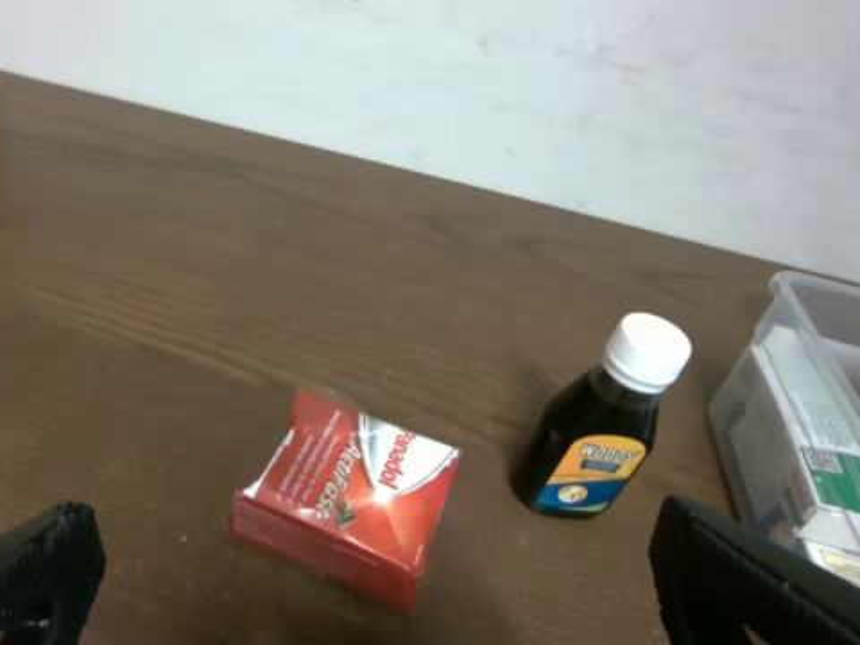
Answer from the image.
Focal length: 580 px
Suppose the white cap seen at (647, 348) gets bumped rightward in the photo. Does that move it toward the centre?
no
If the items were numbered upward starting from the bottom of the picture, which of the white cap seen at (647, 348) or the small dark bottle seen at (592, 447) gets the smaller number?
the small dark bottle
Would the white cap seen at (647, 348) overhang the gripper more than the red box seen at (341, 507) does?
no
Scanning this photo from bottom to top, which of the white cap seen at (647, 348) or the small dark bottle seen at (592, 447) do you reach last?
the white cap
